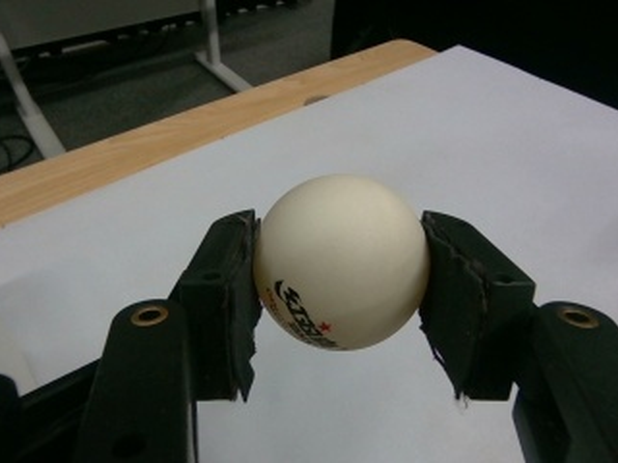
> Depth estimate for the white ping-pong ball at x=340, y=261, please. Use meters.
0.086 meters.
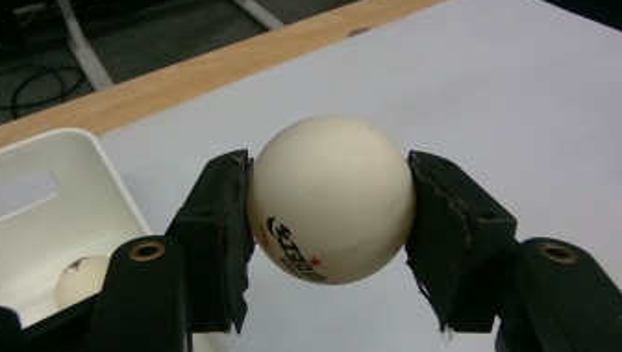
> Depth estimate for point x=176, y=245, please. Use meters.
0.071 meters.
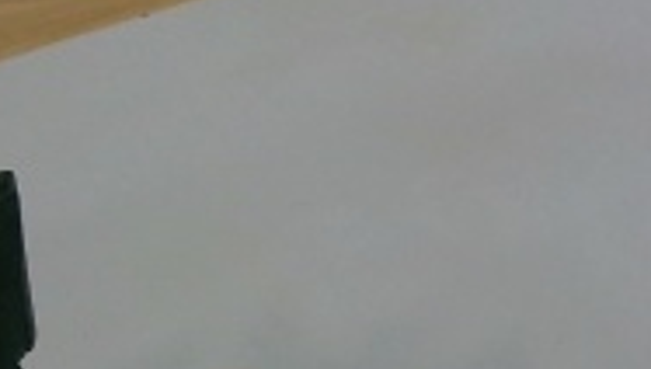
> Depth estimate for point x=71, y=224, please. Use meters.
0.270 meters.
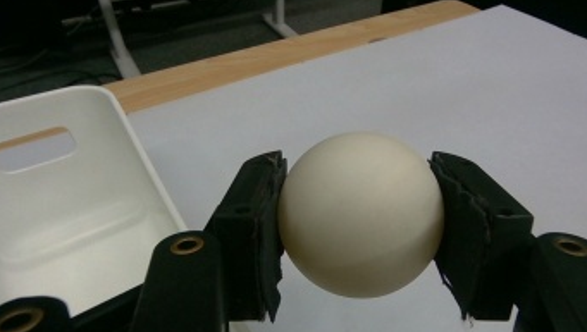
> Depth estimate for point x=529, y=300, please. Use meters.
0.067 meters.
